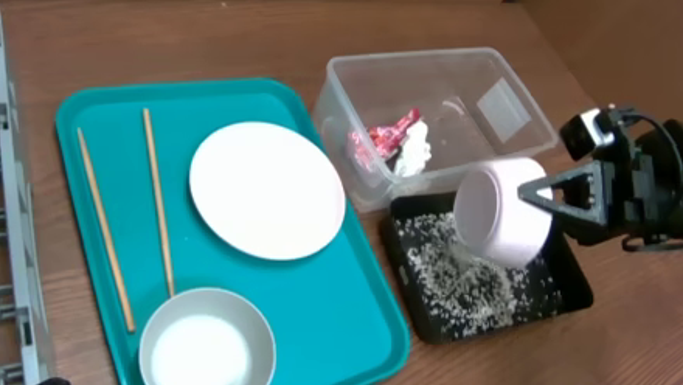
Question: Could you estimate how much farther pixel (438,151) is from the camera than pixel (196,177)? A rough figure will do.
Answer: around 211 millimetres

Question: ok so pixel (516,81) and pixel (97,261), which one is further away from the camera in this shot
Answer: pixel (516,81)

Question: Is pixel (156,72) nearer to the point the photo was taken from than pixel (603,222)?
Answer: no

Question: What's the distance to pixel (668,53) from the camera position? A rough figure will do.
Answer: around 888 millimetres

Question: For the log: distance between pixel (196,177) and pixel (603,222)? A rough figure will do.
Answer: around 409 millimetres

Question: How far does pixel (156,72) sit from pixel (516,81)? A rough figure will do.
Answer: around 505 millimetres

